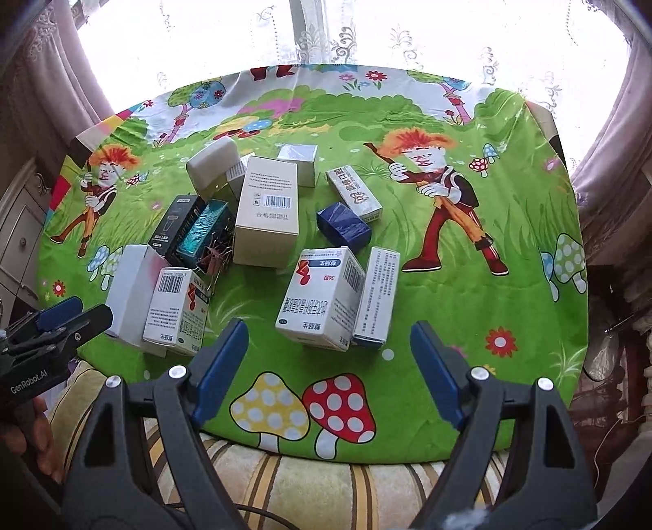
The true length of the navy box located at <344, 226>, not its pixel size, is 5.2 cm.
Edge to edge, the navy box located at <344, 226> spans 3.6 cm.
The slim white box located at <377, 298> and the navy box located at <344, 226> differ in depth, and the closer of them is the slim white box.
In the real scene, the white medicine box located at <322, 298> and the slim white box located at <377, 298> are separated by 4.0 cm, point to point.
